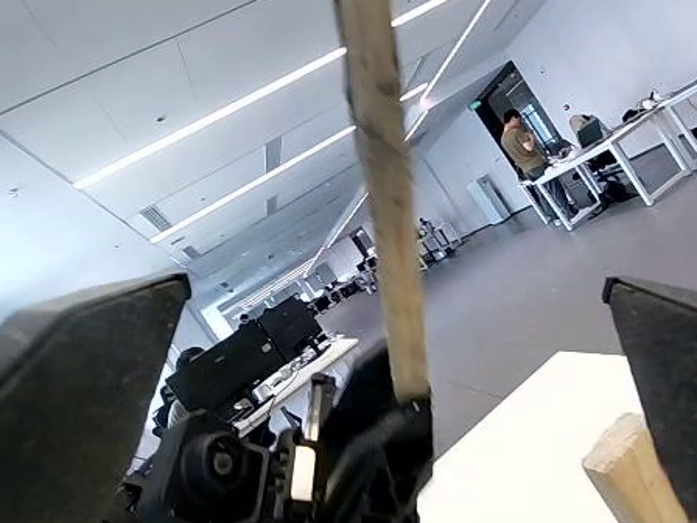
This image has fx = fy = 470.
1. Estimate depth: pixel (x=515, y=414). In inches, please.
approximately 30.2 inches
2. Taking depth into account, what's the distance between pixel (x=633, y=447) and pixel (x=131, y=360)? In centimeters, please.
approximately 19.8 centimeters
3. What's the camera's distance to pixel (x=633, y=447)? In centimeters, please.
approximately 18.8 centimeters
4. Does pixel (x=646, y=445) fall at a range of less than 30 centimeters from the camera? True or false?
true
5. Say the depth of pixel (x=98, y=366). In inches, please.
approximately 2.9 inches
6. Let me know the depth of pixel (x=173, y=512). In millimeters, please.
approximately 196 millimeters
